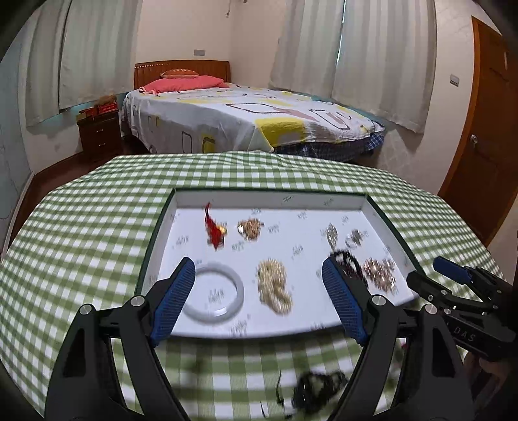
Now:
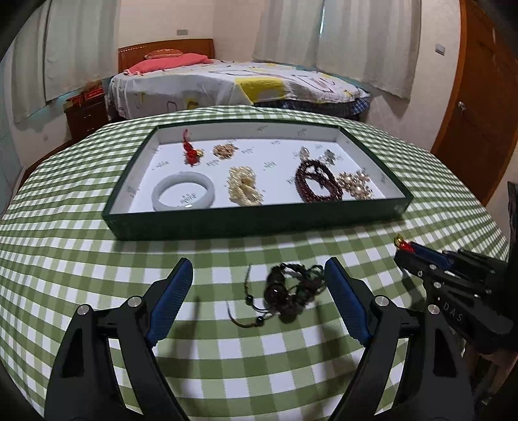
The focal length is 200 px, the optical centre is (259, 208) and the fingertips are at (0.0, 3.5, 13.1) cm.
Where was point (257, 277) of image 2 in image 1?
[287, 383]
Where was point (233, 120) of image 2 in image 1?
[258, 189]
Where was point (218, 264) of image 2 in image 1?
[251, 372]
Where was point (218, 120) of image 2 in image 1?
[241, 188]
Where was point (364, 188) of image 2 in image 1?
[388, 278]
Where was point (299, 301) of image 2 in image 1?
[322, 401]
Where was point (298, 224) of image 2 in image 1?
[326, 328]
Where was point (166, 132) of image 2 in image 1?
[185, 196]
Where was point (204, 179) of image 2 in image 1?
[232, 275]
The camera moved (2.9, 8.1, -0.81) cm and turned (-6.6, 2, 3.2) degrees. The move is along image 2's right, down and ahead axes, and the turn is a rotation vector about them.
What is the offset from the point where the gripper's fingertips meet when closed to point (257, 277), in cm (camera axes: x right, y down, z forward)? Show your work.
Match in image 1: (287, 383)
Lens distortion: too large to triangulate
Estimated depth ≈ 14.8 cm
Right of the camera ≈ -0.1 cm
Down from the camera ≈ 5.3 cm
From the fingertips = (right, down, depth) − fingertips = (-0.1, 5.3, 14.8) − (0.0, 3.5, 13.1) = (-0.1, 1.8, 1.7) cm
Between the fingers? no
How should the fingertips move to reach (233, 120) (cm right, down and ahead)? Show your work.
Match in image 1: (258, 189)
Lens distortion: too large to triangulate
Estimated depth ≈ 29.9 cm
Right of the camera ≈ -4.1 cm
Down from the camera ≈ -14.3 cm
From the fingertips = (right, down, depth) − fingertips = (-4.1, -14.3, 29.9) − (0.0, 3.5, 13.1) = (-4.1, -17.8, 16.8) cm
Between the fingers? no
